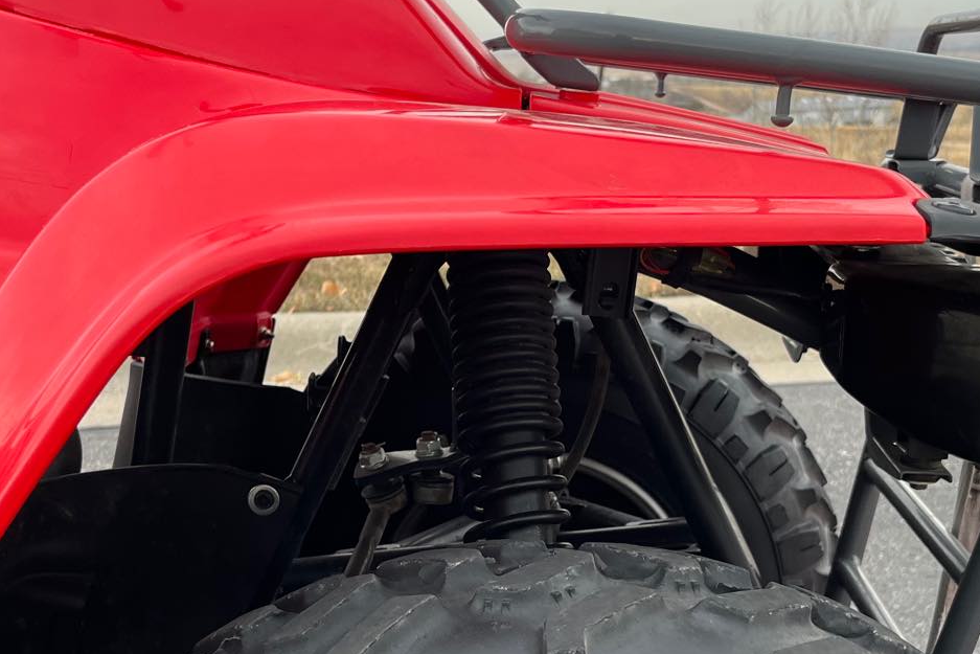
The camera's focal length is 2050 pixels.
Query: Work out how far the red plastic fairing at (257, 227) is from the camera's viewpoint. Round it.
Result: Depth: 85 centimeters.
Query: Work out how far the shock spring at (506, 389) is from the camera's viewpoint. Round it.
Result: Depth: 107 centimeters.
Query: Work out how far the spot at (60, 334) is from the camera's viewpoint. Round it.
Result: Depth: 85 centimeters.
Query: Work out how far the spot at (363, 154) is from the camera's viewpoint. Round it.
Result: Depth: 87 centimeters.
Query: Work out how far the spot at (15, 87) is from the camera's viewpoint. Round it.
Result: Depth: 95 centimeters.
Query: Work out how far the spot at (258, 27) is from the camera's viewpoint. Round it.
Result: Depth: 97 centimeters.
